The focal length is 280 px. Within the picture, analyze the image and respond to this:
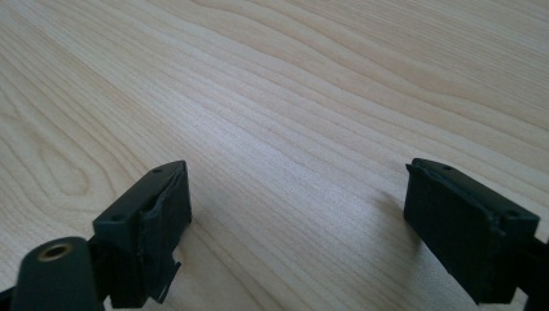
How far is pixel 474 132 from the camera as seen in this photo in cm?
12.2

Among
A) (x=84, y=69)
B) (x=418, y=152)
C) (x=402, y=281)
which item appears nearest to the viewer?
(x=402, y=281)

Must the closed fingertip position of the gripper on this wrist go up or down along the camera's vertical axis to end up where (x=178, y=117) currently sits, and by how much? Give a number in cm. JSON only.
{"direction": "up", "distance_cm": 2.4}

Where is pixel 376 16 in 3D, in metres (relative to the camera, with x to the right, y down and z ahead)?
(0.058, -0.079, 0.159)

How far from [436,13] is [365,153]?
0.11 meters

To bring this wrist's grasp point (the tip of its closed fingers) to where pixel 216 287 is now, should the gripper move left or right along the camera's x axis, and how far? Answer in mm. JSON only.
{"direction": "left", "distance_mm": 28}

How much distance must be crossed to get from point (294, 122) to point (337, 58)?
0.04 meters

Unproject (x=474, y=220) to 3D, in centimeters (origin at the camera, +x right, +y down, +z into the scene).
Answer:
(4.5, 1.5, 6.3)

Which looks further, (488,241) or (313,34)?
(313,34)

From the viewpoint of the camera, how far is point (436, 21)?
157mm

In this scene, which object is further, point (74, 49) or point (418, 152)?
point (74, 49)

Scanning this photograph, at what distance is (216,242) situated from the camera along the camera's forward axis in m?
0.10

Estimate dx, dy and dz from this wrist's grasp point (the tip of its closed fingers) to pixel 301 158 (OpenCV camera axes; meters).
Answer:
(0.002, -0.005, 0.004)

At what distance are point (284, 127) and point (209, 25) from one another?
0.260ft

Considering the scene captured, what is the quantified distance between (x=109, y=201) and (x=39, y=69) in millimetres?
87

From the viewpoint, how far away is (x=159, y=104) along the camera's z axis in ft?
0.43

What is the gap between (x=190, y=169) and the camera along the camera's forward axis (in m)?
0.12

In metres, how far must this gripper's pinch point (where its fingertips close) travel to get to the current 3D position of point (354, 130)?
0.03

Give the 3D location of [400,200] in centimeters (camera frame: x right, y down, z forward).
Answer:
(4.9, 1.7, 10.8)

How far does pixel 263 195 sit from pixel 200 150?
0.03 metres

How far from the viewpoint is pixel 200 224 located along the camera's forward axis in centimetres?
10.5

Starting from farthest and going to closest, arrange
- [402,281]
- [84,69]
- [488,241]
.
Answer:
[84,69]
[402,281]
[488,241]

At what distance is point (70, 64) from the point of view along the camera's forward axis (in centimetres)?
14.2

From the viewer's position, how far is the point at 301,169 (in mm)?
115

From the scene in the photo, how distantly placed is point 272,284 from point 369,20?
146mm

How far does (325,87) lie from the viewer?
13.4 cm
